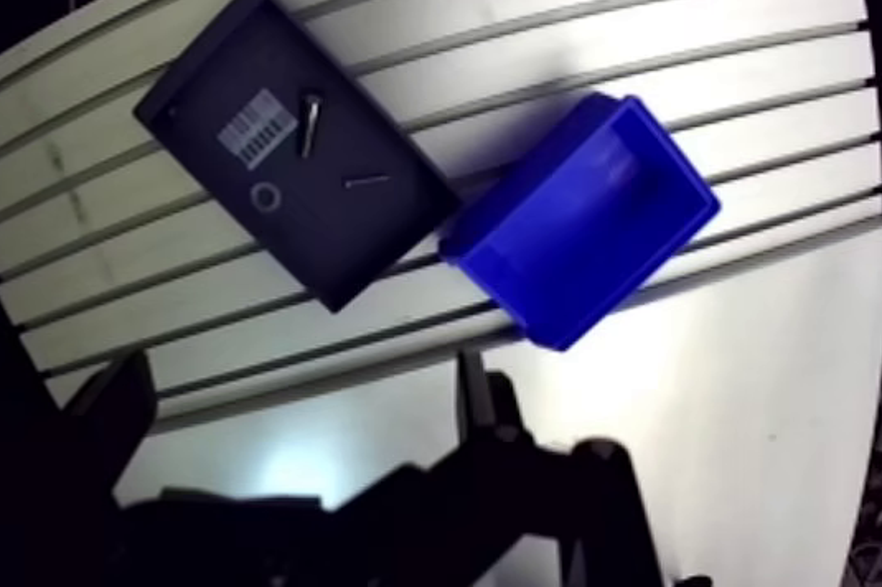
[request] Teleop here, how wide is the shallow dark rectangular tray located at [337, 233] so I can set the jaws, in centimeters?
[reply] 12.7 cm
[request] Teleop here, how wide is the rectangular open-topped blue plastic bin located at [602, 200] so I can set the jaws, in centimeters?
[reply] 11.7 cm
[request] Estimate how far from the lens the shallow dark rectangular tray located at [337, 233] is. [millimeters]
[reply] 459 mm
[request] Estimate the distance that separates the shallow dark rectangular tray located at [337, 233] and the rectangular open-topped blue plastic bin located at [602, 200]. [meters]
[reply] 0.200 m
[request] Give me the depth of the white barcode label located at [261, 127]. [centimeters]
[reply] 42.7 cm
